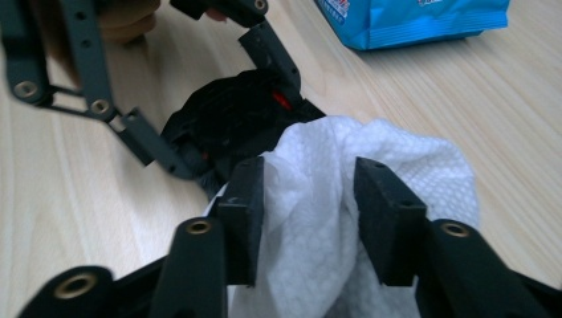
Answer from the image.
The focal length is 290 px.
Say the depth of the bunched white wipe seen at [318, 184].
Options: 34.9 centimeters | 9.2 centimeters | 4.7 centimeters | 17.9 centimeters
9.2 centimeters
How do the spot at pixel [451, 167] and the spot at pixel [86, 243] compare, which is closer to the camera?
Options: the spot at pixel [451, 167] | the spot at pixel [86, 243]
the spot at pixel [451, 167]
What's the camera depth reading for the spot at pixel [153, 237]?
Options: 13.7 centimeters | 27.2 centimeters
13.7 centimeters
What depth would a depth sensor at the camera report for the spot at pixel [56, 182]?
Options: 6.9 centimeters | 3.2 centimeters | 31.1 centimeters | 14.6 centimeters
14.6 centimeters
